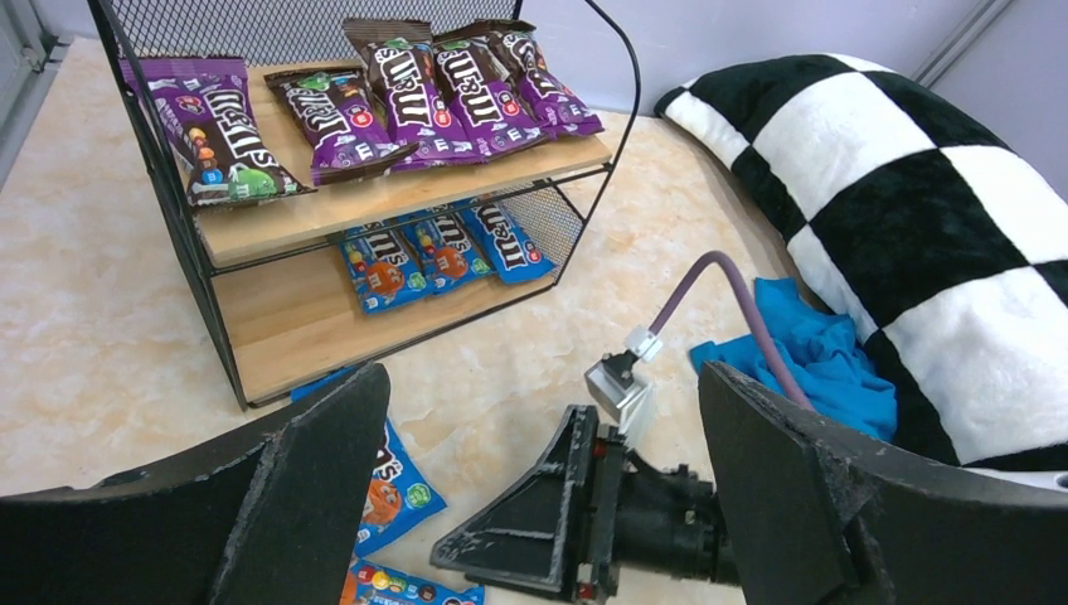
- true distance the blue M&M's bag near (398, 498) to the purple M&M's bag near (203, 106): 268 mm
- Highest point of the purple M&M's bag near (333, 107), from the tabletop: 205 mm
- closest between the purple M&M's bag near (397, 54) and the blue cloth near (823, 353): The purple M&M's bag
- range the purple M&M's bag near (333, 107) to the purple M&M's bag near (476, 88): 105 mm
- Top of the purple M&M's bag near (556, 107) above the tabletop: 198 mm
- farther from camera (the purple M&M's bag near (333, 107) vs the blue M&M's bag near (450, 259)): The blue M&M's bag
